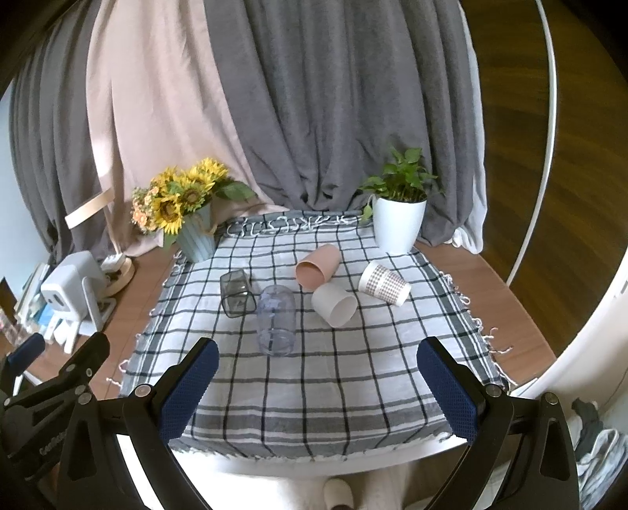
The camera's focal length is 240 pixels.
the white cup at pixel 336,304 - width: 8 cm
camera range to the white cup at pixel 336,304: 40 cm
